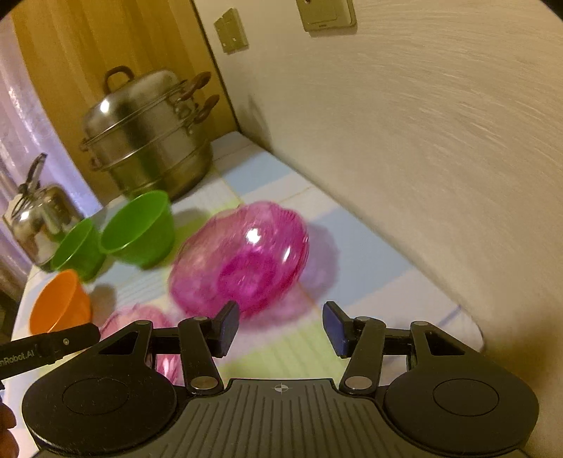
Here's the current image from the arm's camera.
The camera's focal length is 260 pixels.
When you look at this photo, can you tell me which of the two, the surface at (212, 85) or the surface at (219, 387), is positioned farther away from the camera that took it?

surface at (212, 85)

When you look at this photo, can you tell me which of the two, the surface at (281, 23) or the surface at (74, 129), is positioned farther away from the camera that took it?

surface at (74, 129)

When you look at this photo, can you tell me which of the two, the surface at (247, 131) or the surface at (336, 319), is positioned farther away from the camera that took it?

surface at (247, 131)

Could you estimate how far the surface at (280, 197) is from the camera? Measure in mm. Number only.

439

